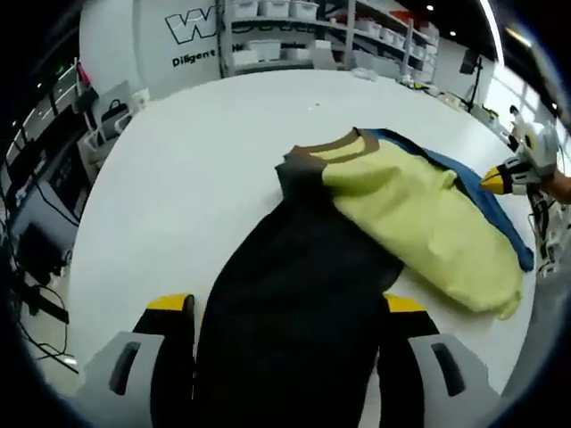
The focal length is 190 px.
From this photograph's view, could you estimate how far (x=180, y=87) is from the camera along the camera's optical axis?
1618 millimetres

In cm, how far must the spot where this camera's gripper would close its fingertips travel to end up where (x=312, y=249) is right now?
3.3

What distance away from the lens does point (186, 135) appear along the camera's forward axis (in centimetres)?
28.5

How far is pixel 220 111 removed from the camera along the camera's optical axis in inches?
13.92

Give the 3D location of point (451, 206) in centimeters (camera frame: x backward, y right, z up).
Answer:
(-17.1, 20.0, 0.9)

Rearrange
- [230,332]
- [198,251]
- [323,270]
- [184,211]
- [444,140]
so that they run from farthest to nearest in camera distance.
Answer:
[444,140] > [184,211] > [198,251] > [323,270] > [230,332]

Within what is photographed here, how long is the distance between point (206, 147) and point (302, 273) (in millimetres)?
230

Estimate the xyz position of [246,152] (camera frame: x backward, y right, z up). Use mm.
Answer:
(-237, -56, 80)

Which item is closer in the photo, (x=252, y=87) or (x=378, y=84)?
(x=252, y=87)

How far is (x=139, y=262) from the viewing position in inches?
5.27

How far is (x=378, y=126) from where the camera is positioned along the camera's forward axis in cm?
31.6

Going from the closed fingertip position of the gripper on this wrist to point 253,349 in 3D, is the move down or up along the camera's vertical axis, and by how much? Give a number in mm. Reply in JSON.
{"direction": "down", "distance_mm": 29}

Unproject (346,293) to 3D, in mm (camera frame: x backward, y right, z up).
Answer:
(-113, 38, -53)

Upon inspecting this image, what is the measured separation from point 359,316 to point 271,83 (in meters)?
0.666

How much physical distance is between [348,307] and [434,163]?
0.830 feet

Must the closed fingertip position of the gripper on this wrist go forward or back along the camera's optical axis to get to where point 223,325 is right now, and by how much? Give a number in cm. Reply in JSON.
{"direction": "back", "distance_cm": 2.6}

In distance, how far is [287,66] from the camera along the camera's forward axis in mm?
1905

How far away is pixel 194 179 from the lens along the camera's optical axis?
205 millimetres

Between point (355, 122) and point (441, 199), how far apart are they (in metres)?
0.219

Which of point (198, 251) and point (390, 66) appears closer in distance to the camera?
point (198, 251)

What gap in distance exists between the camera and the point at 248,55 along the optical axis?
1366 millimetres

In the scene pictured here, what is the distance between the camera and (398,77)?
1145 millimetres

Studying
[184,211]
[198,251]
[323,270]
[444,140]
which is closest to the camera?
[323,270]

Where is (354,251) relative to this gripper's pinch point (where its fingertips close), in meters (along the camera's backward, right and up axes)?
(-0.013, 0.053, 0.021)

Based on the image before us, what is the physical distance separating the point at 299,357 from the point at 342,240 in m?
0.092

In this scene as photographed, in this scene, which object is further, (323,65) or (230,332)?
(323,65)

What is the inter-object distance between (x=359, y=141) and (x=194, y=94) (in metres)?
0.598
